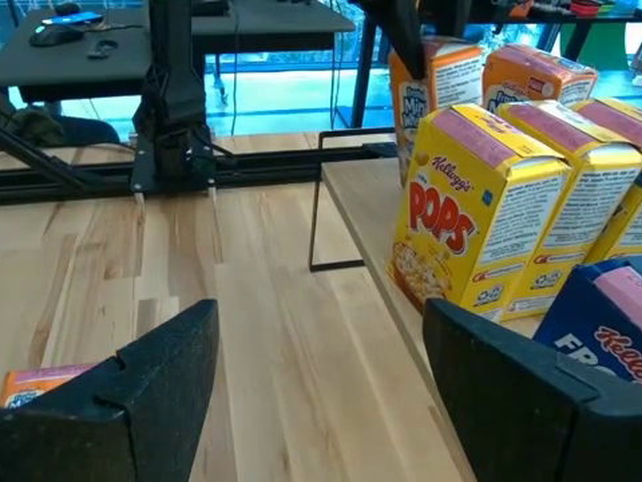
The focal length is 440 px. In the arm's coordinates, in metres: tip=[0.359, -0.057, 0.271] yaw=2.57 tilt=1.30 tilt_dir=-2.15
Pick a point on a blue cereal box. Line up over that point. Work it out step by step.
Blue cereal box: at (622, 322)
Going straight down, the gripper lands: below the image
Error right in the image ≈ 0.095 m
Error up in the image ≈ 0.016 m
Image right, in the arm's axes = (cos(yaw), sin(yaw)) = (cos(2.57), sin(2.57)) = (-0.841, 0.541)
Image up, in the arm's axes = (-sin(yaw), cos(yaw)) = (-0.541, -0.841)
Move = error right × image right + error up × image up = 0.095 × (-0.841, 0.541) + 0.016 × (-0.541, -0.841) = (-0.089, 0.038) m
Target = tip + move = (0.359, -0.057) + (-0.089, 0.038) = (0.270, -0.019) m
Distance to move = √((-0.089)² + 0.038²) = 0.097 m
Lined up already (within 0.02 m)? 0.097 ≥ 0.02, so no
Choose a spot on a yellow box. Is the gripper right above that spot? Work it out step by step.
Yellow box: at (486, 174)
Going straight down, the gripper lands: below the image
Error right in the image ≈ 0.086 m
Error up in the image ≈ 0.111 m
Image right, in the arm's axes = (cos(yaw), sin(yaw)) = (cos(2.57), sin(2.57)) = (-0.841, 0.541)
Image up, in the arm's axes = (-sin(yaw), cos(yaw)) = (-0.541, -0.841)
Move = error right × image right + error up × image up = 0.086 × (-0.841, 0.541) + 0.111 × (-0.541, -0.841) = (-0.132, -0.047) m
Target = tip + move = (0.359, -0.057) + (-0.132, -0.047) = (0.227, -0.104) m
Distance to move = √((-0.132)² + (-0.047)²) = 0.140 m
Lined up (within 0.02 m)? 0.140 ≥ 0.02, so no
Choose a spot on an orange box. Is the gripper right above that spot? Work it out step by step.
Orange box: at (451, 86)
Going straight down, the gripper lands: below the image
Error right in the image ≈ 0.107 m
Error up in the image ≈ 0.240 m
Image right, in the arm's axes = (cos(yaw), sin(yaw)) = (cos(2.57), sin(2.57)) = (-0.841, 0.541)
Image up, in the arm's axes = (-sin(yaw), cos(yaw)) = (-0.541, -0.841)
Move = error right × image right + error up × image up = 0.107 × (-0.841, 0.541) + 0.240 × (-0.541, -0.841) = (-0.220, -0.144) m
Target = tip + move = (0.359, -0.057) + (-0.220, -0.144) = (0.139, -0.201) m
Distance to move = √((-0.220)² + (-0.144)²) = 0.263 m
Lined up (within 0.02 m)? 0.263 ≥ 0.02, so no
